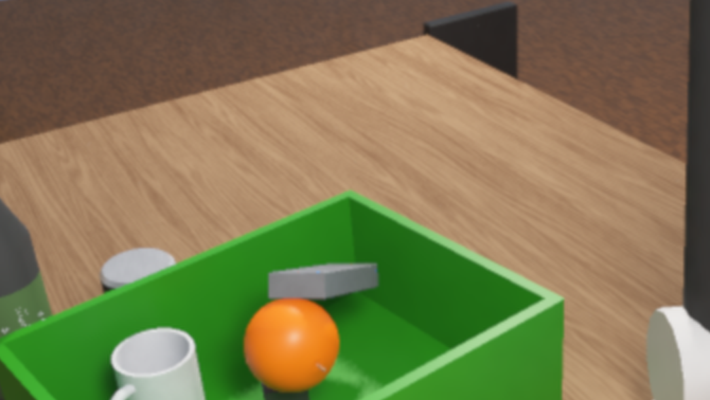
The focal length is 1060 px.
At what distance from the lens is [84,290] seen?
3.991 feet

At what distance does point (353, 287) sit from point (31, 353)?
0.29 m

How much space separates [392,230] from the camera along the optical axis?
3.483ft

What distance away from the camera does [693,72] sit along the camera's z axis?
2.507 feet

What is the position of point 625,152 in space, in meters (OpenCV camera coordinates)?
(0.358, -0.061, 1.419)

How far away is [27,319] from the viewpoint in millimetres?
945

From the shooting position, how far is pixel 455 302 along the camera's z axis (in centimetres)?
101.6

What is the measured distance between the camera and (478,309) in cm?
99.1

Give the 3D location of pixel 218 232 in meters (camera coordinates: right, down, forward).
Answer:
(-0.169, 0.041, 1.316)

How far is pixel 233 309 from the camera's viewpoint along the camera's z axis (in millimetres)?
1060

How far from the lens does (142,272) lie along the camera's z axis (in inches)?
40.26

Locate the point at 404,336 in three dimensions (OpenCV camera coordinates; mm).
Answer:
(50, 139, 1076)

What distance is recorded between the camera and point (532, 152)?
144.3 centimetres
